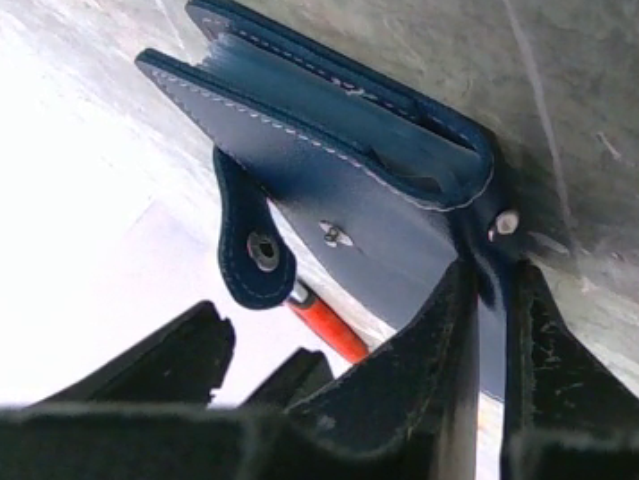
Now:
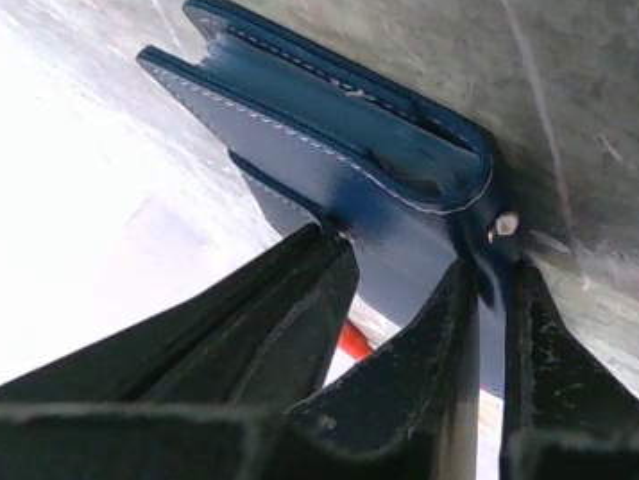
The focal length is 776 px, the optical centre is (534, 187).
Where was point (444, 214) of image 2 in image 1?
[445, 211]
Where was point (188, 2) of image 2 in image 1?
[191, 2]
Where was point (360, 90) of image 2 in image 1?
[361, 89]
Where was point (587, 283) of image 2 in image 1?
[587, 286]
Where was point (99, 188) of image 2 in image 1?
[102, 194]
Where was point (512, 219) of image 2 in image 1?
[513, 217]
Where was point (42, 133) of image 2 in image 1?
[46, 138]
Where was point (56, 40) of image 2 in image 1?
[61, 43]
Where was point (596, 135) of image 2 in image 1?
[595, 132]
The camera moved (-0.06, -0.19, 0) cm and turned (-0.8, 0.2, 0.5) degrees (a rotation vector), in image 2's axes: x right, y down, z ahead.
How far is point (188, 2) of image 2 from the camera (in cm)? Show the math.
Match in image 1: (191, 2)
Lens distortion: small
With the camera's turn undone = (191, 2) rotated by (0.8, -0.2, -0.5) degrees = (185, -7)
Shift in y = -7 − 2 = -9 px, too small to triangulate
Estimated depth ≈ 15.2 cm
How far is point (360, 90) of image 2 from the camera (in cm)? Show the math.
Match in image 1: (361, 89)
Lens distortion: small
With the camera's turn undone = (361, 89) rotated by (0.8, -0.2, -0.5) degrees = (357, 79)
Shift in y = 79 − 90 = -11 px
Pixels from centre = 79 − 187 = -108 px
Depth = (focal length × move down − pixels from centre × move ahead) / shift = (776 × (-0.19) − (-108) × 0) / (-11) = (-147.44 − 0) / (-11) = -147.44 / (-11) = 13.4 cm
